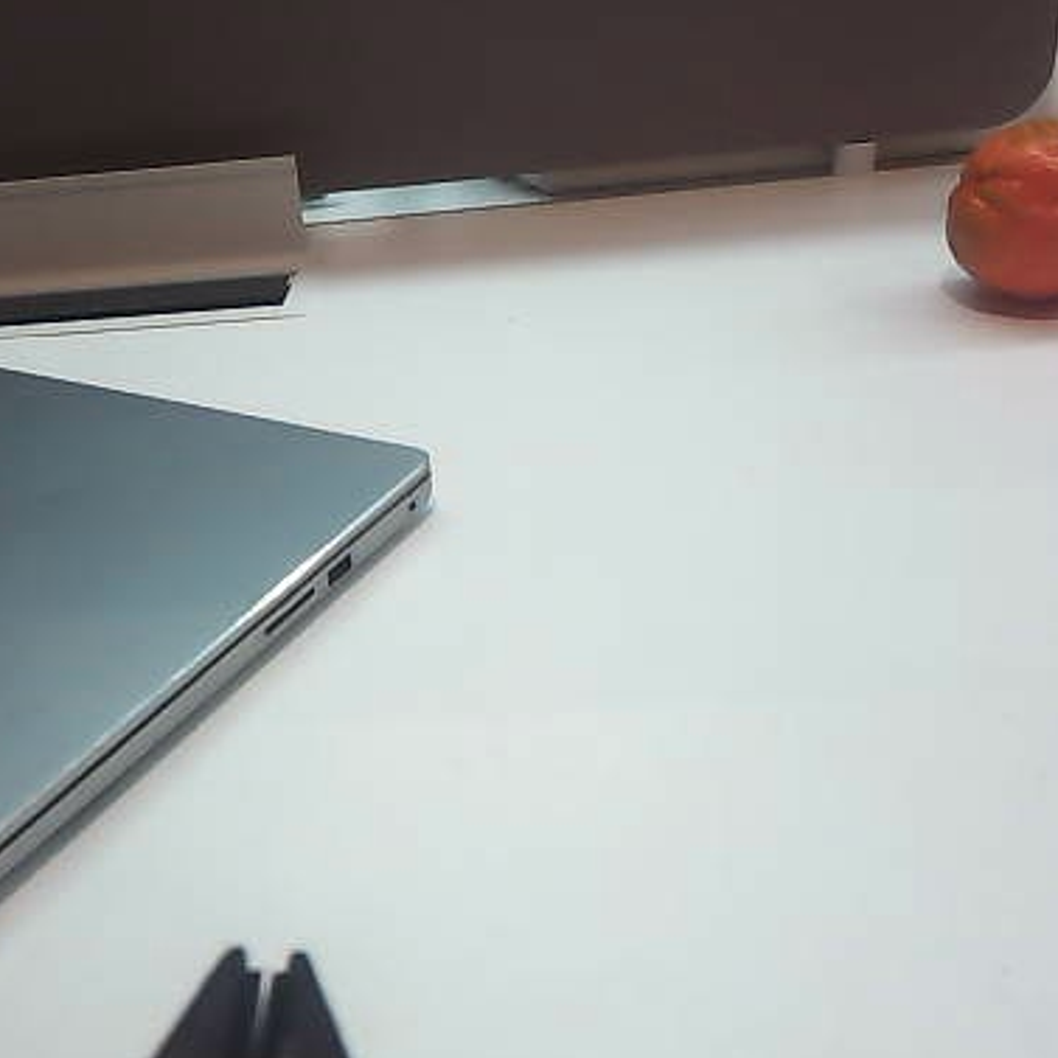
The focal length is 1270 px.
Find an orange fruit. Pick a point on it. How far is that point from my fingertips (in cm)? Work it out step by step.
Where the fingertips would meet: at (270, 1003), depth ≈ 9.6 cm
Orange fruit: at (1050, 203), depth ≈ 51.4 cm
Ahead = object depth − fingertip depth = 51.4 − 9.6 = 41.8 cm
Right of the fingertips ≈ 27.4 cm
Down from the fingertips ≈ -15.9 cm
Straight-line distance = √(ahead² + right² + down²) = √(41.8² + 27.4² + (-15.9)²) = 52.4 cm
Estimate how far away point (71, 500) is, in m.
0.456
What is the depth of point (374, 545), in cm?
43.2
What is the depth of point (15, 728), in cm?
34.5
